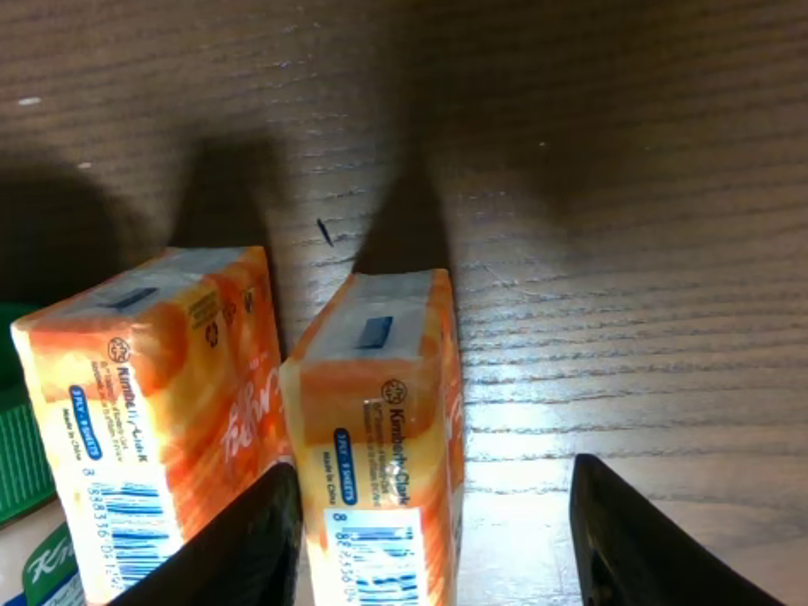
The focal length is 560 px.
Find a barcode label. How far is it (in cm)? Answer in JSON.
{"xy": [374, 538], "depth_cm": 9.5}
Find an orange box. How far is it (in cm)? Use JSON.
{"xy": [149, 358], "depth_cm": 8.9}
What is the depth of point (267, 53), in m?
0.119
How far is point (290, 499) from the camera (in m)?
0.094
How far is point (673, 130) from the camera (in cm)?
11.6
